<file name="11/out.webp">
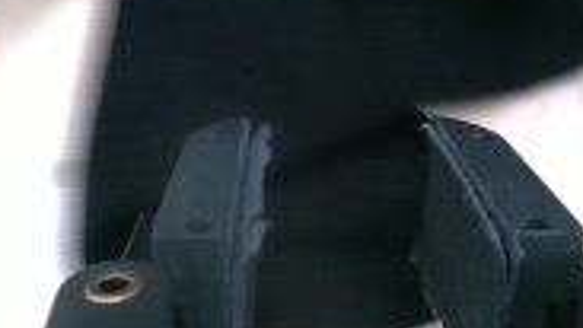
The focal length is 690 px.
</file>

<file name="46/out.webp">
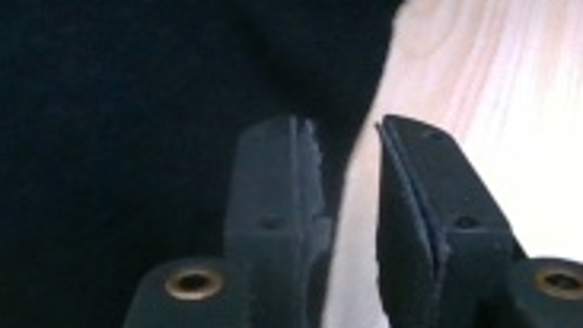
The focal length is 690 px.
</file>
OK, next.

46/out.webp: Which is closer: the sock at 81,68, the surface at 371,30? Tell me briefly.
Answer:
The sock at 81,68, by the look of it.
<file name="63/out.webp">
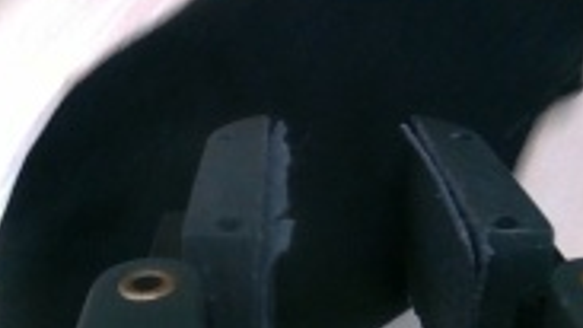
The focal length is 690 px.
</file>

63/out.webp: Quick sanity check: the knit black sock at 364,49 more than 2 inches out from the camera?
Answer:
Yes
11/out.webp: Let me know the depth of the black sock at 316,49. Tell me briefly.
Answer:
About 6.7 inches.
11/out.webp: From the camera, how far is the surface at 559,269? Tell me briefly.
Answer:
2.9 inches from the camera.
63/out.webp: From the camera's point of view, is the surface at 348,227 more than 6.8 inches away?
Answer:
No
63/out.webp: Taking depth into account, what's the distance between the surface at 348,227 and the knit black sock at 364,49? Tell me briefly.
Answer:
Straight line: 2.0 inches.
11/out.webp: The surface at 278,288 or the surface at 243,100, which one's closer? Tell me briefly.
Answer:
The surface at 278,288 is closer to the camera.
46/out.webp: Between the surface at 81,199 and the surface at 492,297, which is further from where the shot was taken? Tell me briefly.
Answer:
The more distant is the surface at 81,199.
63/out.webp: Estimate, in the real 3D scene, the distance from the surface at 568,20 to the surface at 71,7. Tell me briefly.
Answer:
Looks like 4.9 inches.
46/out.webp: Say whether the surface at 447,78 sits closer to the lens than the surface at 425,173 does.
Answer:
No
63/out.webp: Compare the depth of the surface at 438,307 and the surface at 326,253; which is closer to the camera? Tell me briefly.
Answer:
The surface at 438,307 is in front.
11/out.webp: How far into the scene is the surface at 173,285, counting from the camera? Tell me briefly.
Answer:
About 2.8 inches.
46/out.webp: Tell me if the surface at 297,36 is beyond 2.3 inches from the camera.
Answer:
Yes
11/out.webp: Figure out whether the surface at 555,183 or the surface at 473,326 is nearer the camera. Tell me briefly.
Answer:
The surface at 473,326 is closer to the camera.
